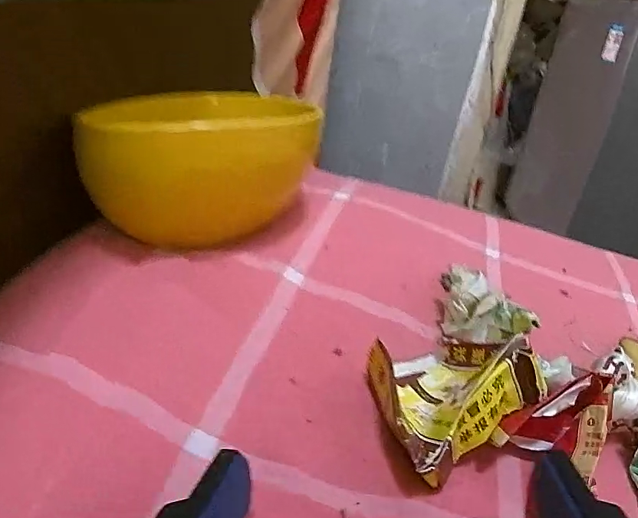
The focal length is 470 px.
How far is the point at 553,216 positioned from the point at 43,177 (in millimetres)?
1206

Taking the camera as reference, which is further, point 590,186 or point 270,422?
point 590,186

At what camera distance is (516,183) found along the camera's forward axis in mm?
1438

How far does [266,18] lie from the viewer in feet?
1.198

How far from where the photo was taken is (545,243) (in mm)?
322

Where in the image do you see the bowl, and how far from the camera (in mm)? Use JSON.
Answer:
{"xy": [198, 167], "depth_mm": 194}

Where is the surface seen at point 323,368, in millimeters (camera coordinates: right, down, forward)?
(2, 42, 179)

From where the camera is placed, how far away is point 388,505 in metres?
0.129

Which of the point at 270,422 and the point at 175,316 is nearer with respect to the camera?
the point at 270,422

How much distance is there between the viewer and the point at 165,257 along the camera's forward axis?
0.215 metres

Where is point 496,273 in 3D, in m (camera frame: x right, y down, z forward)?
(0.107, 0.007, 0.271)

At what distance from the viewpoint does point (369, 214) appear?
0.293m

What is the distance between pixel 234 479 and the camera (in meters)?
0.103

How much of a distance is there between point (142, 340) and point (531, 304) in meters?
0.205

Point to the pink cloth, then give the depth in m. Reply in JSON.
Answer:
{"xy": [93, 399], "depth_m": 0.137}

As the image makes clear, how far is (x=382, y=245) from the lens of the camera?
26.6 centimetres

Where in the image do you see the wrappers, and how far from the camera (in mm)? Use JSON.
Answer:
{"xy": [507, 399], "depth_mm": 143}

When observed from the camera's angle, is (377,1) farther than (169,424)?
Yes

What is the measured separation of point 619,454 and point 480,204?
5.006 ft

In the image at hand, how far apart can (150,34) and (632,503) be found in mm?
326
